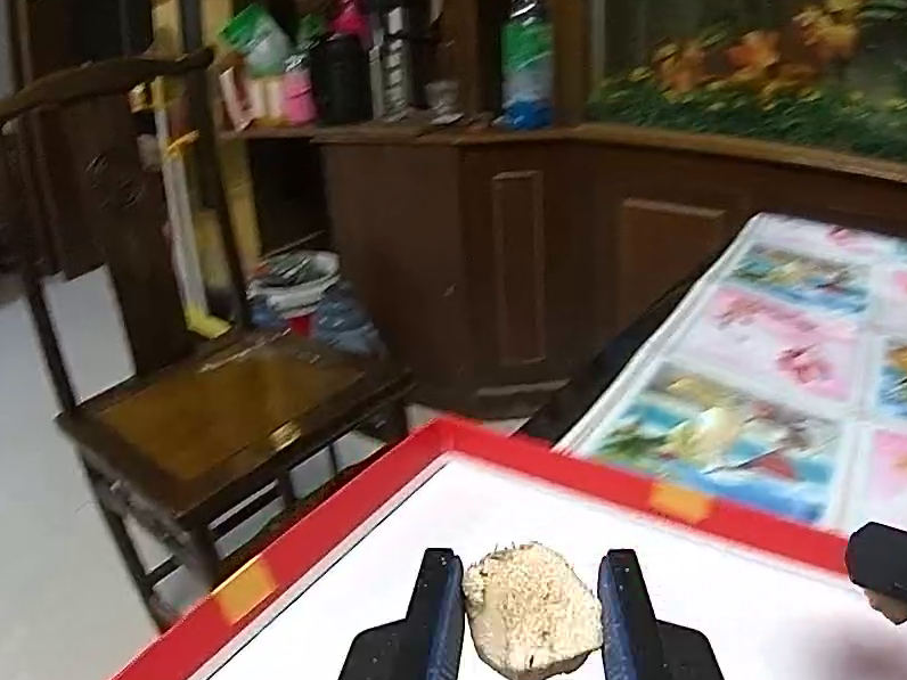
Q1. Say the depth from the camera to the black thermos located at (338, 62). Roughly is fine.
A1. Approximately 1.56 metres.

